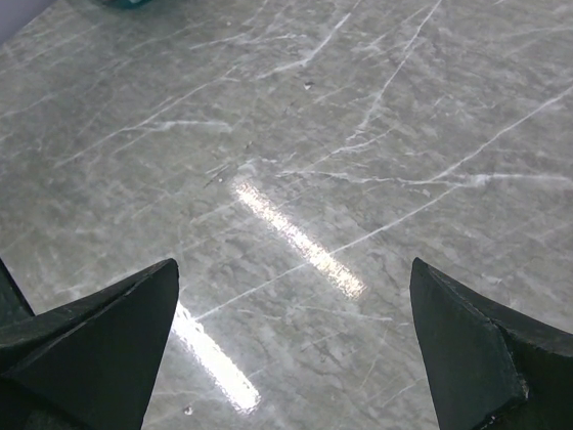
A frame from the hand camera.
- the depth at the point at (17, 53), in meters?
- 0.675 m
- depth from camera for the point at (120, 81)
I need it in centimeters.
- 58.8 cm
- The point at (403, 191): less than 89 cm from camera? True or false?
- True
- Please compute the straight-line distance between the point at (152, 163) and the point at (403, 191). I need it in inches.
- 12.1 in
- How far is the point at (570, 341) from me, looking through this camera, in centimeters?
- 7.4 cm
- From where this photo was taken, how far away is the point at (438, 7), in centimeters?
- 50.1 cm
